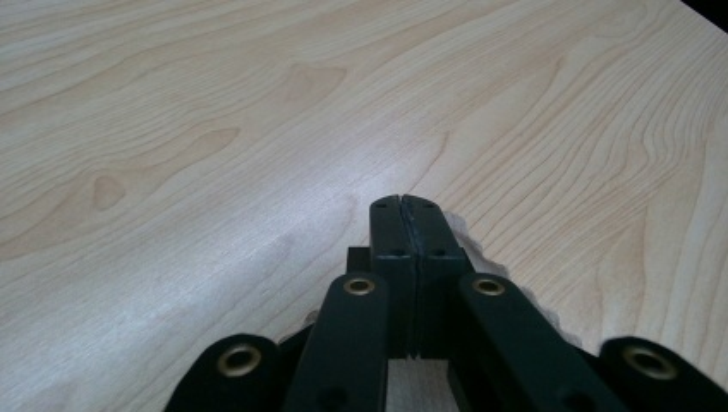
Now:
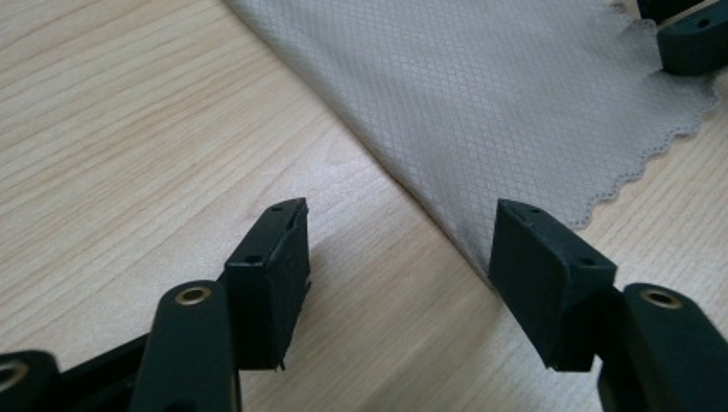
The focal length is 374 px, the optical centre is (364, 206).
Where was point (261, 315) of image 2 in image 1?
on the gripper
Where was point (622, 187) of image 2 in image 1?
out of view
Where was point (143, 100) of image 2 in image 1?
out of view
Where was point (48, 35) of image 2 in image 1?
out of view
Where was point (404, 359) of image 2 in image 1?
out of view
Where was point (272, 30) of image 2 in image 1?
out of view
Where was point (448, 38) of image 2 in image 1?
out of view
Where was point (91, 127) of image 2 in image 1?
out of view
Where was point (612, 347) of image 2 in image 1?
on the gripper
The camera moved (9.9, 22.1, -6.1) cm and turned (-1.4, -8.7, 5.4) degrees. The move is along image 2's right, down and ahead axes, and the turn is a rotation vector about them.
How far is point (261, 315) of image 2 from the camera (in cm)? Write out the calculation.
Match in image 1: it moves with the camera, so can't triangulate
Estimated depth ≈ 6.8 cm
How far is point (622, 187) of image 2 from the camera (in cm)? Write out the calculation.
Match in image 1: out of view, so can't triangulate
Estimated depth ≈ 12.1 cm
